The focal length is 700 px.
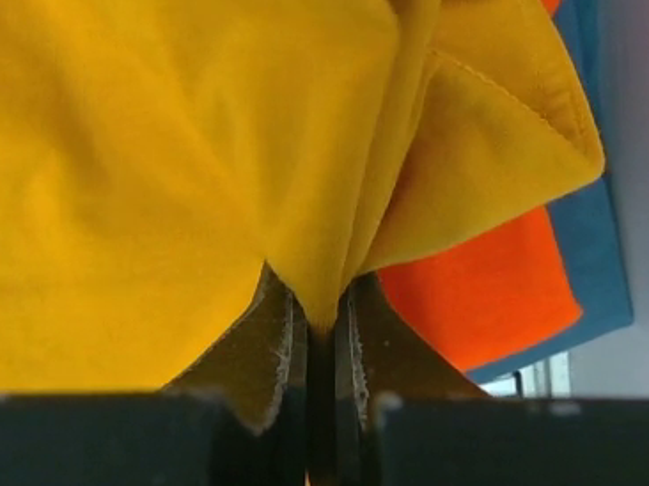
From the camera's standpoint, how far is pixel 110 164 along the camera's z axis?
15.4 centimetres

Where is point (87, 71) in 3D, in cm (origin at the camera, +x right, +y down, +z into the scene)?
(-5.1, -3.7, 14.7)

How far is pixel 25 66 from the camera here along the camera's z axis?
14.9 centimetres

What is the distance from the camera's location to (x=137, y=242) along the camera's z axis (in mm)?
158

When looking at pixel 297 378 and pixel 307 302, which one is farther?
pixel 307 302

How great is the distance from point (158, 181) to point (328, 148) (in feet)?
0.173

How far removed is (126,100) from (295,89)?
0.047 meters

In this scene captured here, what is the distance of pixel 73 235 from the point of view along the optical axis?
15.9 cm

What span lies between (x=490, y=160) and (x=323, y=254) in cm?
3.9

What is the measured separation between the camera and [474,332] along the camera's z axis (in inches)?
8.78

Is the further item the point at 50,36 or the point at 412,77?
the point at 50,36

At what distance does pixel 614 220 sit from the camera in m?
0.261

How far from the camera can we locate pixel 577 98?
0.136 meters

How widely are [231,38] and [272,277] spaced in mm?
45

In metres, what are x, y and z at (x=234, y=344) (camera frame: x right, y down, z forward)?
(-0.012, 0.014, 0.096)

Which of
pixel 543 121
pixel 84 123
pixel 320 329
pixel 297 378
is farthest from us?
pixel 84 123

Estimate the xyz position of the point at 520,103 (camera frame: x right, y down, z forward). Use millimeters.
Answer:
(37, -26, 128)

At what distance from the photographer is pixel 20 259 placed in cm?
16.4

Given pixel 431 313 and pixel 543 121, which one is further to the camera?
pixel 431 313

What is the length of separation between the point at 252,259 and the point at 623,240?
0.171 metres

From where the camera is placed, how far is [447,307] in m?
0.217

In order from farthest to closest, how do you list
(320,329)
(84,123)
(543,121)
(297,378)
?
(84,123), (543,121), (320,329), (297,378)

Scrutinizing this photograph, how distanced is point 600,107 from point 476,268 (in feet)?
0.296
